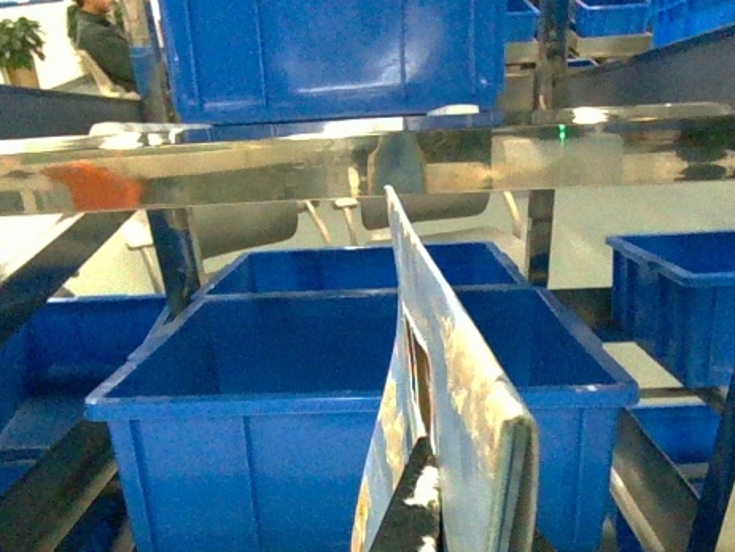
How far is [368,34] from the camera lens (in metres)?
0.623

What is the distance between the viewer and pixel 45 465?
2.272 ft

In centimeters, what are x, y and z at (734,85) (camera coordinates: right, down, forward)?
(27.4, -14.3, 48.1)

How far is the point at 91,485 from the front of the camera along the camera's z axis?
75.6 centimetres

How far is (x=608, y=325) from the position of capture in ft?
3.868

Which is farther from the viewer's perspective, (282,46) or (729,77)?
(282,46)

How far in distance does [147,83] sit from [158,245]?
0.292 meters

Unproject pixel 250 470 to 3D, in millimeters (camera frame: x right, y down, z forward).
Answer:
(-101, 169, 549)

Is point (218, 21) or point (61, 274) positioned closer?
point (218, 21)

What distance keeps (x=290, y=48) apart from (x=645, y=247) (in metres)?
0.783

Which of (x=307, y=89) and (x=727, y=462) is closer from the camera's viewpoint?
(x=727, y=462)

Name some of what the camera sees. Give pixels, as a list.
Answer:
- blue bins (352, 398)

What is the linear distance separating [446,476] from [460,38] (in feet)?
1.969

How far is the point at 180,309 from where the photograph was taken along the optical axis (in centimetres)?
118.3

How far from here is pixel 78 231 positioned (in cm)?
85.3

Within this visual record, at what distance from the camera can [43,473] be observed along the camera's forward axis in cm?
68.6

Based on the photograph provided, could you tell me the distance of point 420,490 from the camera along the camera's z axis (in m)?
0.081

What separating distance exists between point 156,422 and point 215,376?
320mm
